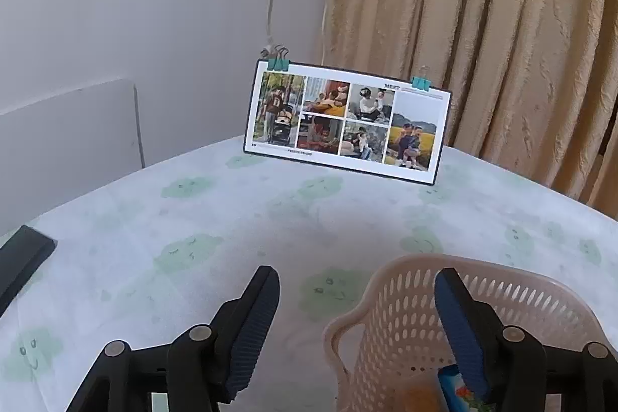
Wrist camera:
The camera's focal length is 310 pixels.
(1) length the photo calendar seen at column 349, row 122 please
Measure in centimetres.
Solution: My estimate is 28.6 cm.
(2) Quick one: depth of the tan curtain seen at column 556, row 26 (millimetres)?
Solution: Maybe 671 mm.
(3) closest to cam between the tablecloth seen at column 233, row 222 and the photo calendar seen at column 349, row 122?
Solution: That would be the tablecloth.
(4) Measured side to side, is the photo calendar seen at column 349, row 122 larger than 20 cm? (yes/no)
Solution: no
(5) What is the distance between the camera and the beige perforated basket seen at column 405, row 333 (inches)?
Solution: It's roughly 7.9 in from the lens.
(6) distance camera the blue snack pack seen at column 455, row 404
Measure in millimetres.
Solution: Close to 149 mm.
